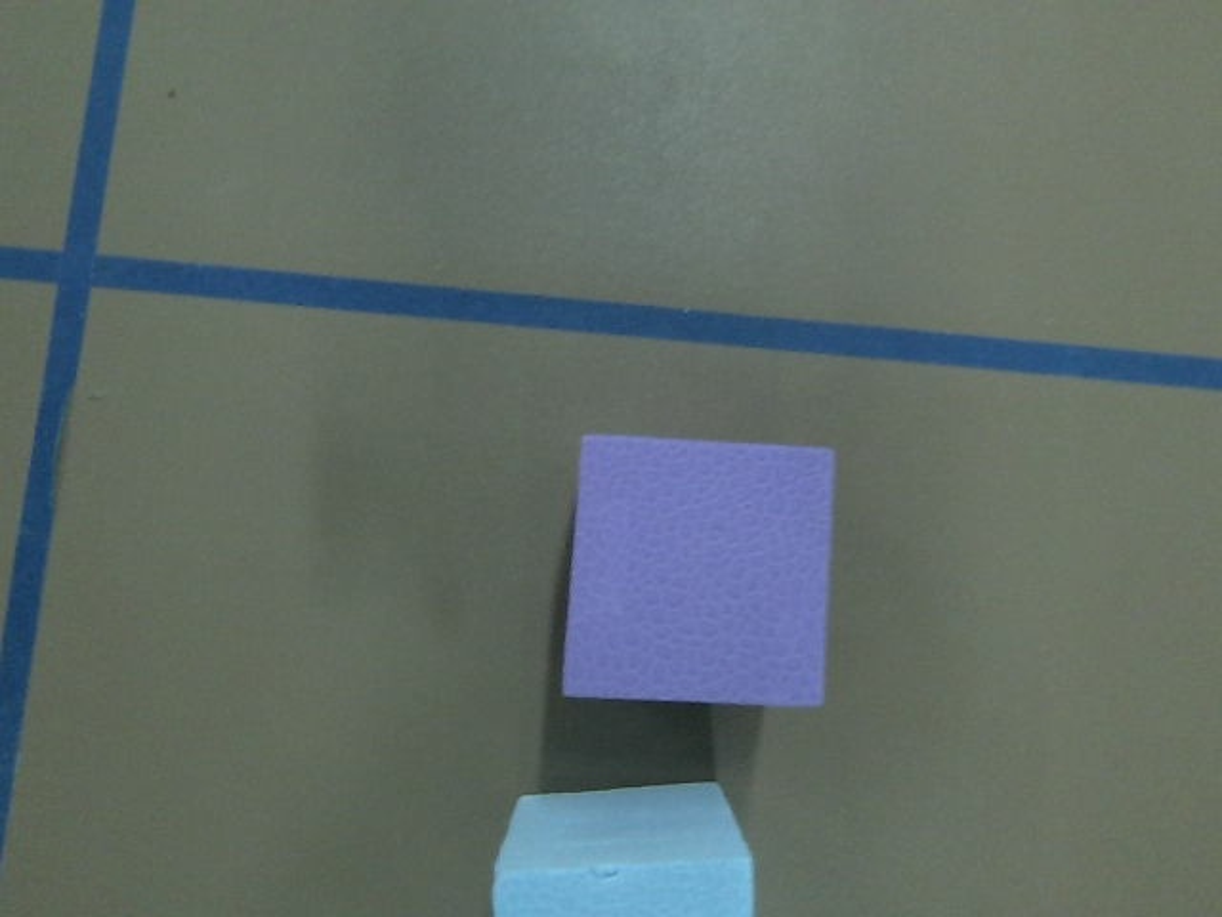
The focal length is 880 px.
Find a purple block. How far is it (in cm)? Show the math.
Position in the image: (701, 543)
Edge pixels: (692, 699), (707, 441)
Size in the image = sqrt((707 - 692)^2 + (699 - 441)^2) = 258 px
Physical size ≈ 6.2 cm
Distance from the camera = focal length * physical size / size in the image = 880 * 6.2 / 258 = 21.1 cm
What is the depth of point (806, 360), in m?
0.28
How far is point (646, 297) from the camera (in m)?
0.28
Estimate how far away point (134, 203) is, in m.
0.28
